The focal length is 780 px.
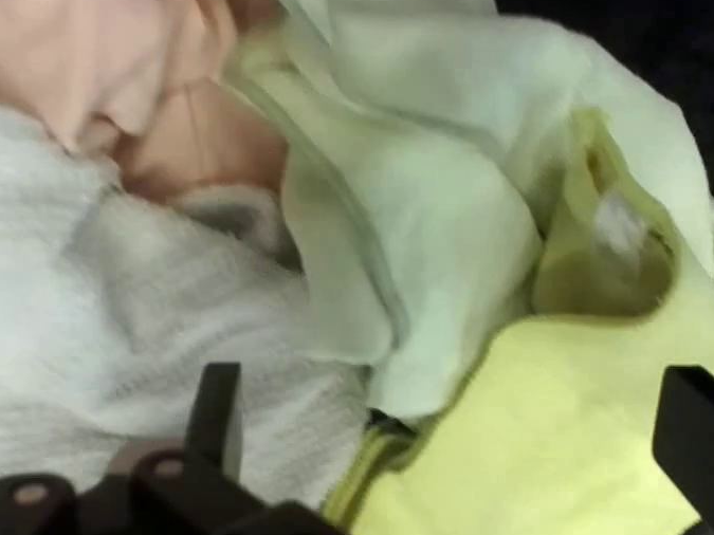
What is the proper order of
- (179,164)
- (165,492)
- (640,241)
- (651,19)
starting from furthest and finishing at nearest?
(651,19) → (179,164) → (640,241) → (165,492)

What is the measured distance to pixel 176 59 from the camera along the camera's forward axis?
0.794ft

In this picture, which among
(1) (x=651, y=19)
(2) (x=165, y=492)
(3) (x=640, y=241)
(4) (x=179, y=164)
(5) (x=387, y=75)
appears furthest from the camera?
(1) (x=651, y=19)

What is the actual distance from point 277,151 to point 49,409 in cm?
11.9

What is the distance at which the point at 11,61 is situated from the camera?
18.8 centimetres

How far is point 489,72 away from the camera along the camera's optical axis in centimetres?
22.9

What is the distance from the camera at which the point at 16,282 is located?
0.202m

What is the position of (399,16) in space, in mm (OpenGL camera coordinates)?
(12, 72, -226)

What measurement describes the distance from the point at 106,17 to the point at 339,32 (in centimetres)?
6.4

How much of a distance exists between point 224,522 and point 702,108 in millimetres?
317

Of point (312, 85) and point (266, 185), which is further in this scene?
point (266, 185)

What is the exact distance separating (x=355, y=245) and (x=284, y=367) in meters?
0.060

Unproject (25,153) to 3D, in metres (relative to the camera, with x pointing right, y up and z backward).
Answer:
(-0.083, 0.029, -0.191)

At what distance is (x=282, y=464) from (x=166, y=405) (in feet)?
0.201

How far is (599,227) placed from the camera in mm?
244

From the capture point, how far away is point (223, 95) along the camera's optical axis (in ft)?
0.862

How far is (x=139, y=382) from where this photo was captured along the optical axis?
239mm

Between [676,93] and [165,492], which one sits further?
[676,93]

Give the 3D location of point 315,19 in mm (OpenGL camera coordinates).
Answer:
(-11, 67, -212)

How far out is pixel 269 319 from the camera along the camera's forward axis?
0.838ft

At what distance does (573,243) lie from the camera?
0.248 meters

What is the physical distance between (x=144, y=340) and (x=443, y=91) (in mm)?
115

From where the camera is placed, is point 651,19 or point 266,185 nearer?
point 266,185
